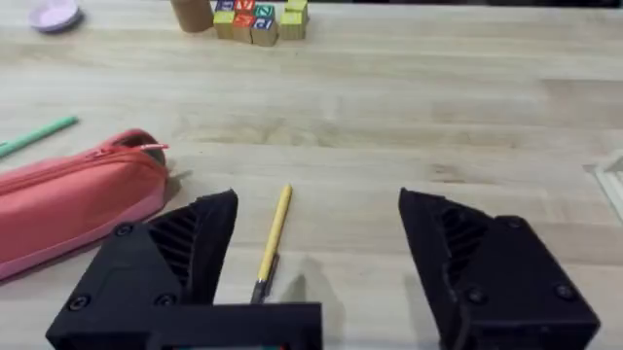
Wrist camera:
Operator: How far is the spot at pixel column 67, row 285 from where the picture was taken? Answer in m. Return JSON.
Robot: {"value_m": 0.354}
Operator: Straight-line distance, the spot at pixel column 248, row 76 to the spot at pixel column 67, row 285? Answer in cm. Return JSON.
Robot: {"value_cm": 33.4}
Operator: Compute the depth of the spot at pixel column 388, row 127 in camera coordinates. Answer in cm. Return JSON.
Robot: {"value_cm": 45.9}
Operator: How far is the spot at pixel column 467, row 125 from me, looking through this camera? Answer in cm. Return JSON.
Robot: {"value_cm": 46.1}
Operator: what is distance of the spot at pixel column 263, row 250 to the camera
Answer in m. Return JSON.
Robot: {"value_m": 0.371}
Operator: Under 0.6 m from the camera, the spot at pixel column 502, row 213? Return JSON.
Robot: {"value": true}
